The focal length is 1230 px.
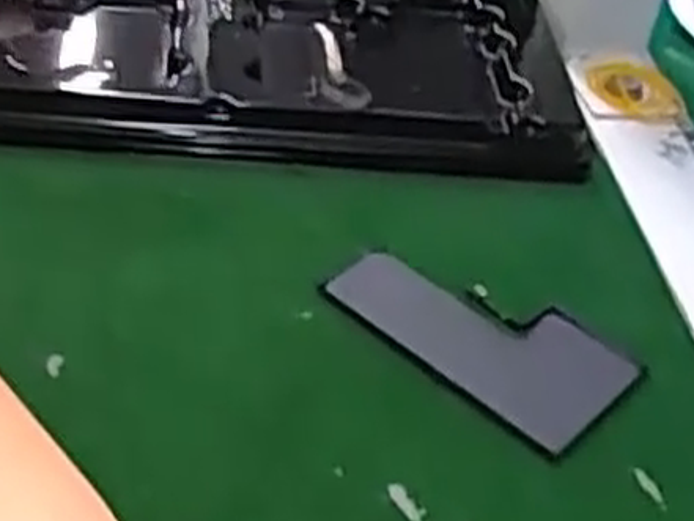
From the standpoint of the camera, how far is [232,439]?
37.2 centimetres

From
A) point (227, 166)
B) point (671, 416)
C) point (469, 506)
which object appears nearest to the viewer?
point (469, 506)

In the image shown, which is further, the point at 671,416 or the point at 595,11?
the point at 595,11

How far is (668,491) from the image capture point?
383 mm

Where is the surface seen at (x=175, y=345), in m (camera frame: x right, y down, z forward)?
(-0.055, 0.027, 0.395)

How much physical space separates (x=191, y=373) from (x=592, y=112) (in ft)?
0.73

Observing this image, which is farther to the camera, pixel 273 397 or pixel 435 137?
pixel 435 137

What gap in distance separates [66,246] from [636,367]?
0.20 meters

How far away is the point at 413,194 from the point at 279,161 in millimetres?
52

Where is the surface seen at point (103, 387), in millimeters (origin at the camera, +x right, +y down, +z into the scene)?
(-76, 40, 383)

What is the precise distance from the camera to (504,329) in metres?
0.42

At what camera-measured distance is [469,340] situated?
412mm

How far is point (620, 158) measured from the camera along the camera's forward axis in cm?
51.4

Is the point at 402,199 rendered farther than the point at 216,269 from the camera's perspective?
Yes

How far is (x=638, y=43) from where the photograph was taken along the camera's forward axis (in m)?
0.54

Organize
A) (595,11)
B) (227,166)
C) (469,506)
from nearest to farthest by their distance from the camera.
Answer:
(469,506)
(227,166)
(595,11)

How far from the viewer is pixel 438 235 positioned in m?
0.45

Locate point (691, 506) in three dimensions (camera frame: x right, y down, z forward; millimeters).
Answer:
(101, 72, 379)

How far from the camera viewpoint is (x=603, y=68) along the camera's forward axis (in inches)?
20.78

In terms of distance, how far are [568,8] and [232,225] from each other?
0.603 ft

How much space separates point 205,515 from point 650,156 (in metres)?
0.26

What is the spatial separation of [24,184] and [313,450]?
0.15m

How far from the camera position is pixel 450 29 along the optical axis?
53.4cm
